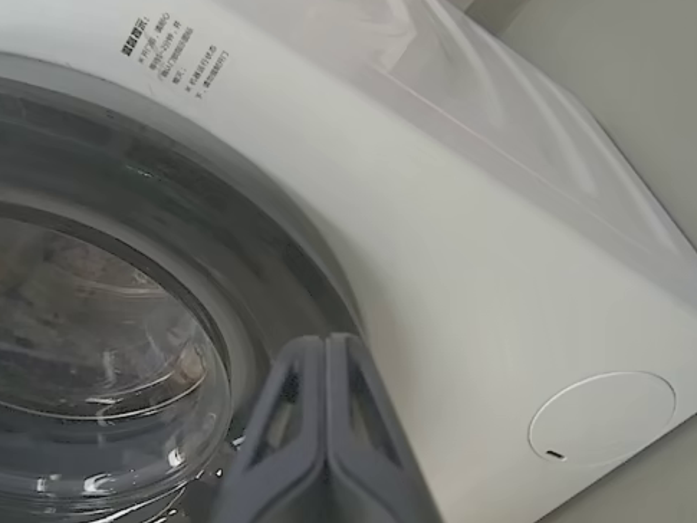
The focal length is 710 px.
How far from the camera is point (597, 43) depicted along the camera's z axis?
84.8 centimetres

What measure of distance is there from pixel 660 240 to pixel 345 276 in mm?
247

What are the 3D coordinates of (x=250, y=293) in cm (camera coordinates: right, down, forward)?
(-5.0, 1.7, 36.4)

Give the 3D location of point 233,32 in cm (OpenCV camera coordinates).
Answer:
(-5.2, -10.6, 31.7)

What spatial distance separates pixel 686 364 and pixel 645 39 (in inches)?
17.74

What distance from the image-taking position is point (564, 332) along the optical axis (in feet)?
1.459

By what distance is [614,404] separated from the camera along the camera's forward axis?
489mm

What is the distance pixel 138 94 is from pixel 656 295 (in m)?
0.319

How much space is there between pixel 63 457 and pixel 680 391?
1.509 feet

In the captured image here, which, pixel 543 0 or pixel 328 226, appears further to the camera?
pixel 543 0

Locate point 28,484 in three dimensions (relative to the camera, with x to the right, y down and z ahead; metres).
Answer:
(-0.248, 0.175, 0.532)

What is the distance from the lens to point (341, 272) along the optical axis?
15.03 inches

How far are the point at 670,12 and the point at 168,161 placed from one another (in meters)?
0.667

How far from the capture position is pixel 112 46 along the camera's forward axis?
0.317 meters

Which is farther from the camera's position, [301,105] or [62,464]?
[62,464]

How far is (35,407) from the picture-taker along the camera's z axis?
549mm

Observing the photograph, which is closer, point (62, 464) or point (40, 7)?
point (40, 7)

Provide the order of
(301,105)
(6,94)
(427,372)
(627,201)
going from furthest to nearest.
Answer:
1. (627,201)
2. (427,372)
3. (301,105)
4. (6,94)

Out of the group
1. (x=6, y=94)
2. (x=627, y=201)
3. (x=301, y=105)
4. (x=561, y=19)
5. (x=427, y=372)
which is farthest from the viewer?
(x=561, y=19)

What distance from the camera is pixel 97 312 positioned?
1.610ft

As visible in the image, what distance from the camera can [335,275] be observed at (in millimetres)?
367

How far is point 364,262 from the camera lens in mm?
403

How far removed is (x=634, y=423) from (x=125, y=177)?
0.387 m
